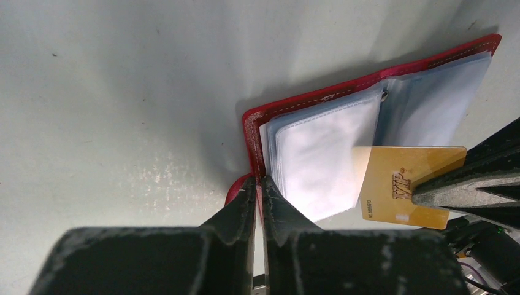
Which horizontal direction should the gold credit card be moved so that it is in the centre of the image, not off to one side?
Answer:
left
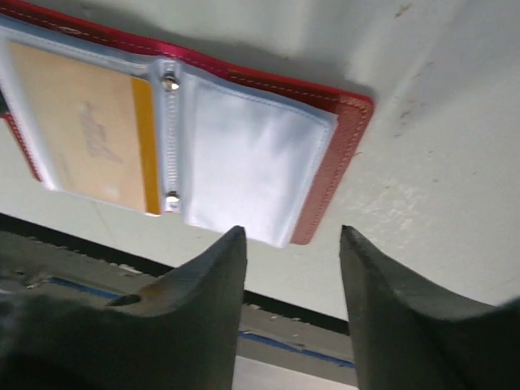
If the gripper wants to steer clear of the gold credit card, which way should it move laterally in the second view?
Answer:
right
